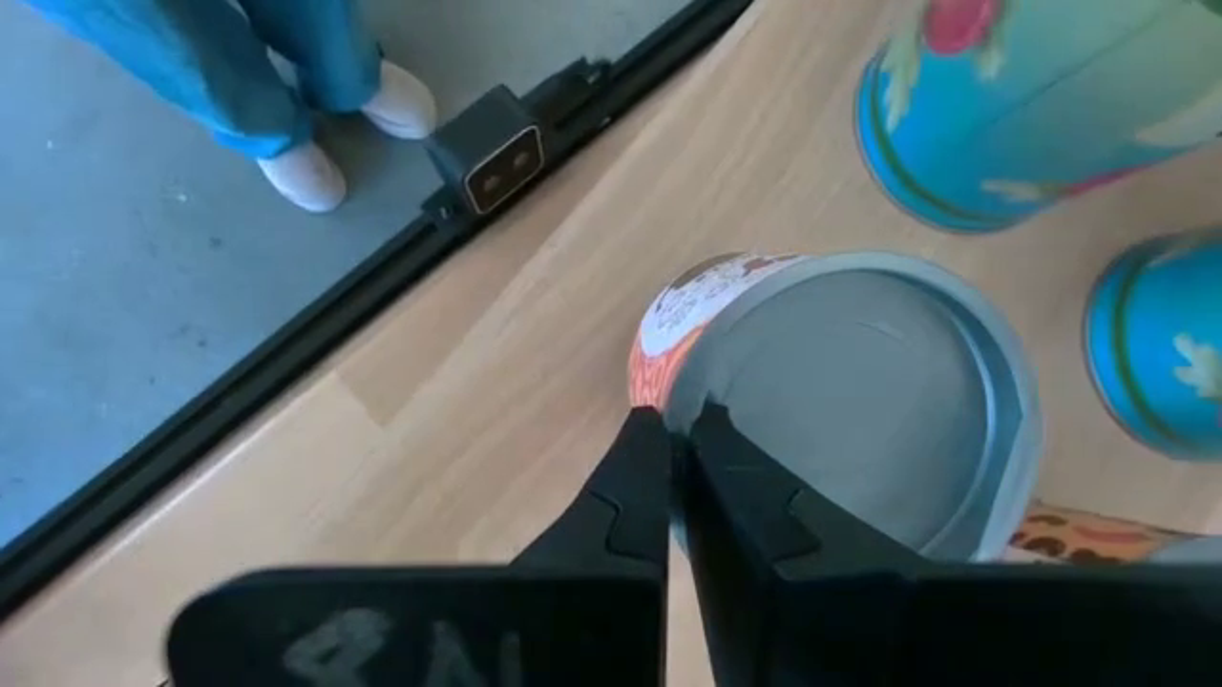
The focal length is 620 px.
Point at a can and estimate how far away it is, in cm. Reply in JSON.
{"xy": [1152, 334], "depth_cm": 16.1}
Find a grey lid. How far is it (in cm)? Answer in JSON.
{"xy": [850, 361], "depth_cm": 10.6}
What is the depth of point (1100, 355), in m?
0.17
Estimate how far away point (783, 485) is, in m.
0.07
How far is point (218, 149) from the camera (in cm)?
106.5
